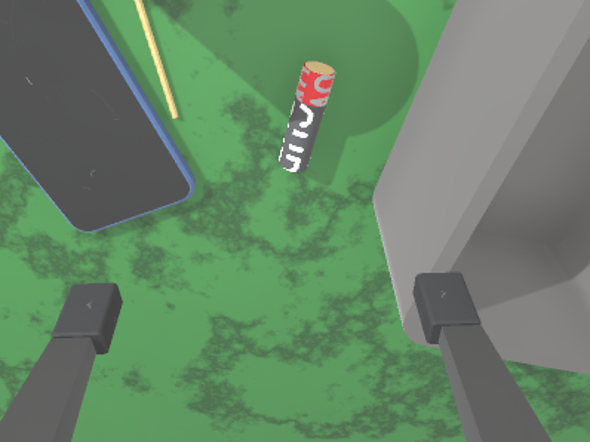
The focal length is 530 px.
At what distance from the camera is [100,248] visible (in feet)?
0.97

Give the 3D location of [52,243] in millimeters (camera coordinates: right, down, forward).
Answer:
(-134, 13, 292)

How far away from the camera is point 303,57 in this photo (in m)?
0.23

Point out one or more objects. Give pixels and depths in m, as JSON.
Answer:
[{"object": "battery", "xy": [306, 116], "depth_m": 0.233}, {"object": "phone", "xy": [39, 80], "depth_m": 0.226}]

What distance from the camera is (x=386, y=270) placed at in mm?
309

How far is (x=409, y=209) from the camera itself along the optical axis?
0.733ft

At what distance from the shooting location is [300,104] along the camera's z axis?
0.23m

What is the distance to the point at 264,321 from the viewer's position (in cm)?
33.3

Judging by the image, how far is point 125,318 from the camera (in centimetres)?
32.9

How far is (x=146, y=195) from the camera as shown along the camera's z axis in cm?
26.3

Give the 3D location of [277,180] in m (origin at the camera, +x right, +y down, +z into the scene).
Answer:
(-0.009, -0.021, 0.270)
